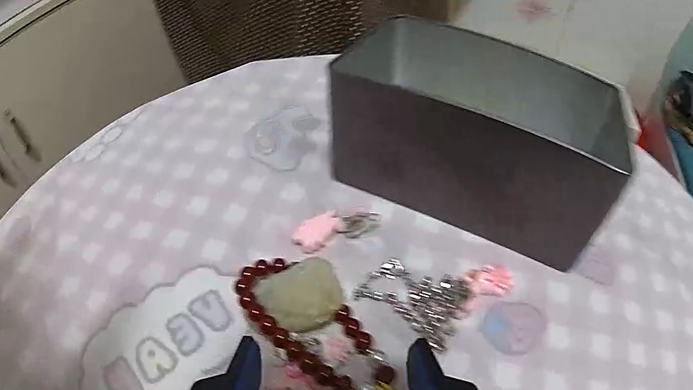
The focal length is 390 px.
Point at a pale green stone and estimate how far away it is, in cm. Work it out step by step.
Pixel: (302, 297)
Endpoints: (268, 313), (339, 281)
Apparent span = √((339 − 268)² + (313 − 281)²) = 78 px
True span ≈ 3.2 cm
Distance = focal length × true span ÷ apparent span = 390 × 3.2 ÷ 78 = 16.0 cm
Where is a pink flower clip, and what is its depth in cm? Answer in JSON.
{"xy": [315, 228], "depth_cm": 18.6}
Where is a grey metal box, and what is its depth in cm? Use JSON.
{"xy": [478, 168], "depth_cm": 15.9}
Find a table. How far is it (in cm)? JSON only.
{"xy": [83, 231], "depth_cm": 19.9}
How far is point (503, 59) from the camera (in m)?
0.194
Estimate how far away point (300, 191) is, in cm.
21.0
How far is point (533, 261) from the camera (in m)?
0.179
